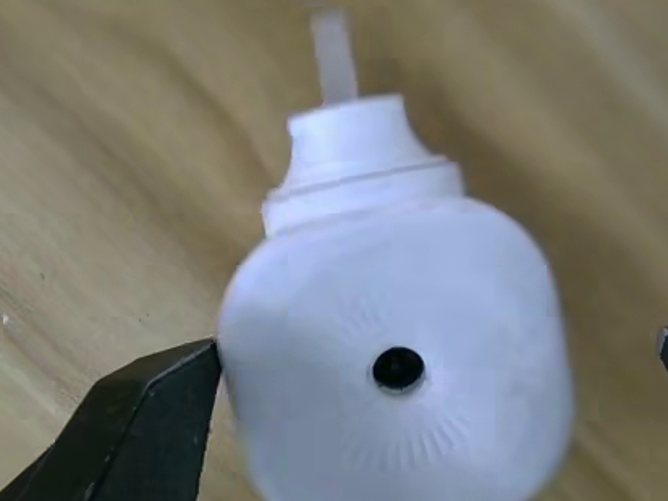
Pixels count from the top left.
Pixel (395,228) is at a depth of 3.6 inches.
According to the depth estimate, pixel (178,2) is 5.1 inches from the camera.
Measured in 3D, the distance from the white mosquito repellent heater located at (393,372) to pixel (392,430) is 0.3 inches.
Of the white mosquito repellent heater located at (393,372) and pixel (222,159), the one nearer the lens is the white mosquito repellent heater located at (393,372).
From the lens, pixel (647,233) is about 5.2 inches away.
